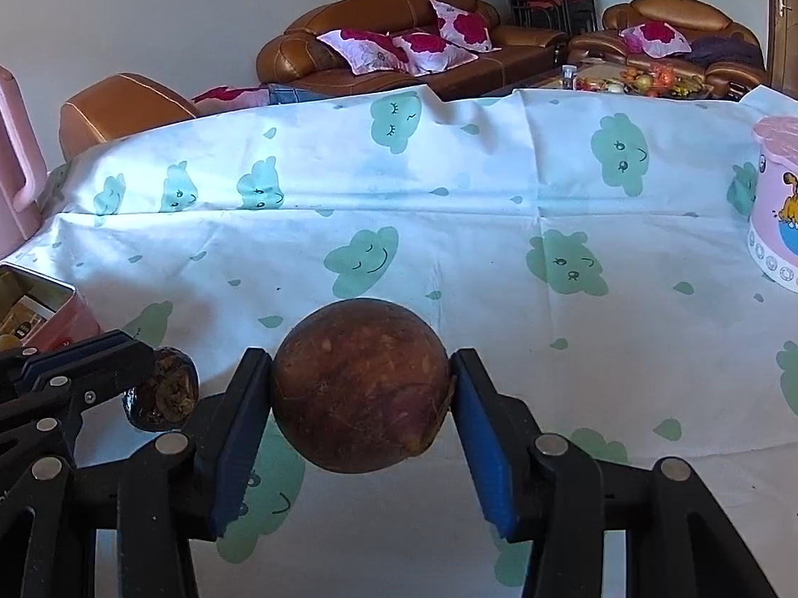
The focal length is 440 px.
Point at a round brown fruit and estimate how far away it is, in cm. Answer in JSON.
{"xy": [361, 389], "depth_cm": 9.8}
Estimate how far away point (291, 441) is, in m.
0.105
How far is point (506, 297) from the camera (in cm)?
22.2
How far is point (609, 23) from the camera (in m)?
2.785
